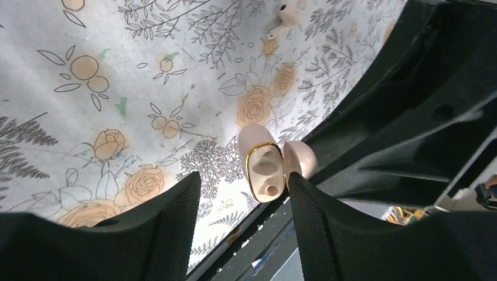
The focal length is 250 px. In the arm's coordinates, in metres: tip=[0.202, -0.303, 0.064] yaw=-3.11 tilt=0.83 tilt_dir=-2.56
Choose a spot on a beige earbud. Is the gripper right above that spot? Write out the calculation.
Beige earbud: pixel (289, 13)
Going straight down, the gripper lands at: (245, 174)
Offset right in the image ≈ 0.088 m
Offset up in the image ≈ 0.086 m
Image right, in the arm's axes = (cos(yaw), sin(yaw)) = (cos(-3.11), sin(-3.11)) = (-1.000, -0.032)
Image up, in the arm's axes = (-sin(yaw), cos(yaw)) = (0.032, -1.000)
Move = offset right × image right + offset up × image up = 0.088 × (-1.000, -0.032) + 0.086 × (0.032, -1.000) = (-0.085, -0.089) m
Goal = tip + move = (0.202, -0.303) + (-0.085, -0.089) = (0.117, -0.392) m
Distance to move = √((-0.085)² + (-0.089)²) = 0.123 m
Lined up (within 0.02 m)? 0.123 ≥ 0.02, so no
